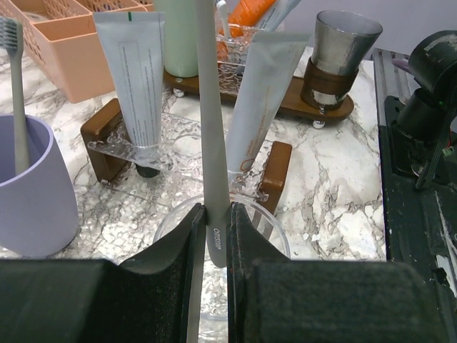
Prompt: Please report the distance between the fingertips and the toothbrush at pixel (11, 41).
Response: Roughly 7.0 in.

